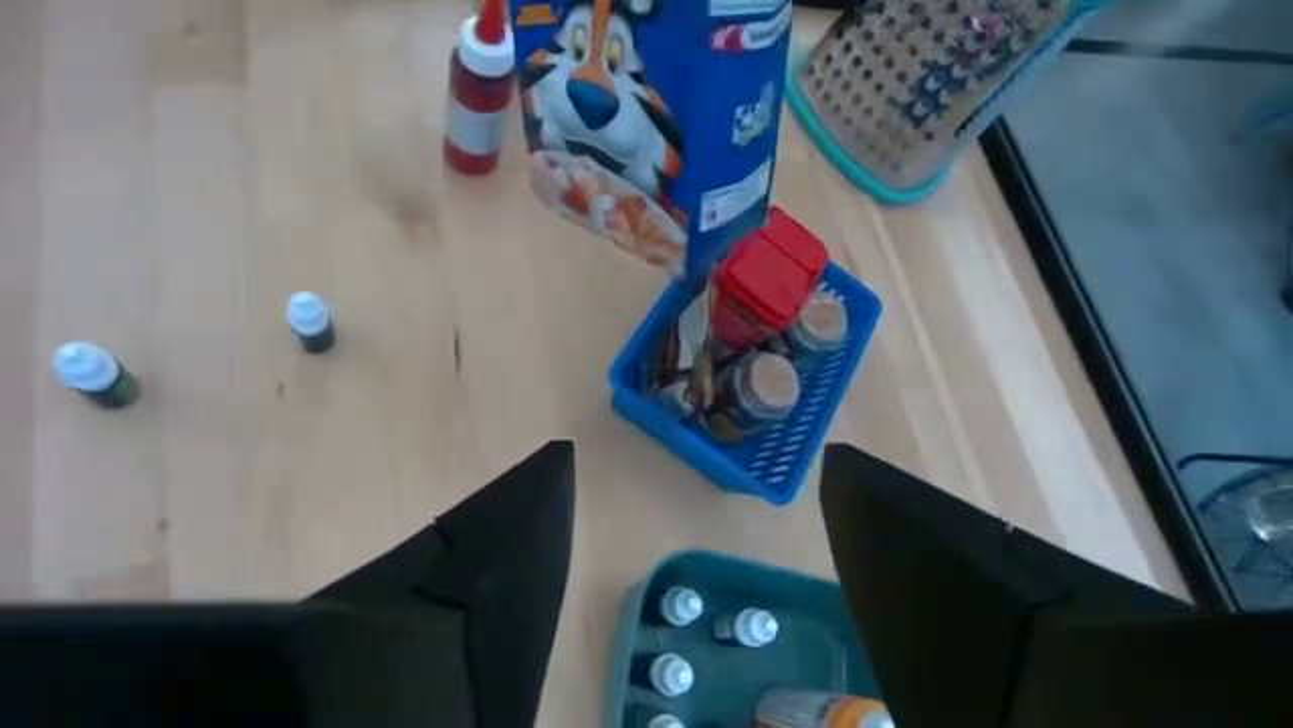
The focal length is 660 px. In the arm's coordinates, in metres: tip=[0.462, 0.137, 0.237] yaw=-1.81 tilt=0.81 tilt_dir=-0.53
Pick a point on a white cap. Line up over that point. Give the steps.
White cap: pixel (87, 367)
Spot straight below the gripper: (520, 589)
Gap right in the picture ≈ -0.190 m
Gap up in the picture ≈ 0.079 m
Picture right, in the arm's axes = (cos(yaw), sin(yaw)) = (cos(-1.81), sin(-1.81)) = (-0.237, -0.972)
Picture up, in the arm's axes = (-sin(yaw), cos(yaw)) = (0.972, -0.237)
Move = gap right × picture right + gap up × picture up = -0.190 × (-0.237, -0.972) + 0.079 × (0.972, -0.237) = (0.122, 0.166) m
New position = tip + move = (0.462, 0.137) + (0.122, 0.166) = (0.584, 0.303) m
Distance to move = √(0.122² + 0.166²) = 0.206 m
Lined up before moving (within 0.02 m)? 0.206 ≥ 0.02, so no
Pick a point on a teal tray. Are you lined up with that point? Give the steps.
Teal tray: pixel (815, 658)
Spot straight below the gripper: (520, 589)
Gap right in the picture ≈ 0.164 m
Gap up in the picture ≈ -0.032 m
Picture right, in the arm's axes = (cos(yaw), sin(yaw)) = (cos(-1.81), sin(-1.81)) = (-0.237, -0.972)
Picture up, in the arm's axes = (-sin(yaw), cos(yaw)) = (0.972, -0.237)
Move = gap right × picture right + gap up × picture up = 0.164 × (-0.237, -0.972) + (-0.032) × (0.972, -0.237) = (-0.070, -0.152) m
New position = tip + move = (0.462, 0.137) + (-0.070, -0.152) = (0.392, -0.015) m
Distance to move = √((-0.070)² + (-0.152)²) = 0.167 m
Lined up (within 0.02 m)? 0.167 ≥ 0.02, so no
